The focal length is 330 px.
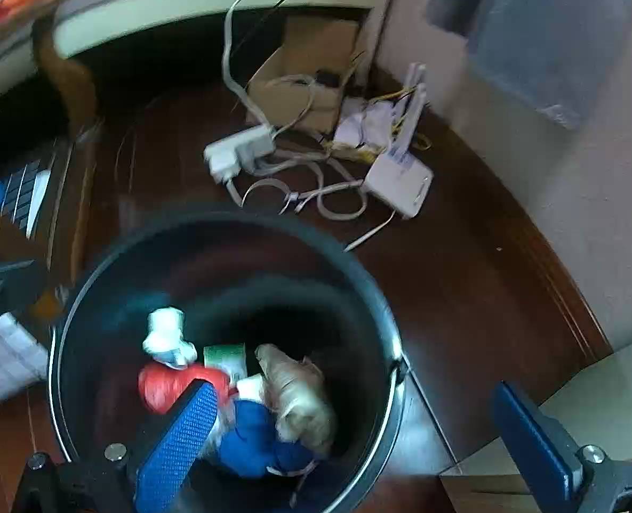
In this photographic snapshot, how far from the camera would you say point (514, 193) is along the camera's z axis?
21.17 inches

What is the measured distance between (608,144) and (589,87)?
18.1 cm

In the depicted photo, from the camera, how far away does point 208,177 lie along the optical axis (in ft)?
1.993

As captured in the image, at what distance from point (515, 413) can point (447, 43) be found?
2.454 feet

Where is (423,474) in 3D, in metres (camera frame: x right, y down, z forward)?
(0.135, 0.284, 0.339)

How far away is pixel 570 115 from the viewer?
248mm

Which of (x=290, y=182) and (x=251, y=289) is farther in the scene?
(x=290, y=182)

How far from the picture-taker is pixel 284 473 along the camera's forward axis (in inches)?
10.57

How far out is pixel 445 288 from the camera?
1.645 ft

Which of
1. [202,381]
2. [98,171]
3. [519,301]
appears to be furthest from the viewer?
[98,171]

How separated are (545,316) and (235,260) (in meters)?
0.531

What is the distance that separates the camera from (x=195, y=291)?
0.305 m

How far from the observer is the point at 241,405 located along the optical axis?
0.940 feet

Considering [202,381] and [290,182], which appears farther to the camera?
[290,182]

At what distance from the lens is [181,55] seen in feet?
2.341

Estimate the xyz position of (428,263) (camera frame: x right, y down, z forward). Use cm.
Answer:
(18.8, 1.0, 52.8)

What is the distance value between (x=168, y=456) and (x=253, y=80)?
0.701 meters

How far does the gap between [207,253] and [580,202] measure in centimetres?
54.3

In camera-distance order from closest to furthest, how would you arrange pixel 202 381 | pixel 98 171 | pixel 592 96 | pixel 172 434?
pixel 172 434 → pixel 202 381 → pixel 592 96 → pixel 98 171

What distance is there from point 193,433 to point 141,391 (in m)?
0.236

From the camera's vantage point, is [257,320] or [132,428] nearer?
[132,428]

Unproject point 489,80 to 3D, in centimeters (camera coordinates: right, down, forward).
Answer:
(20.2, -22.2, 31.6)

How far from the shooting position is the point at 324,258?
0.756 feet
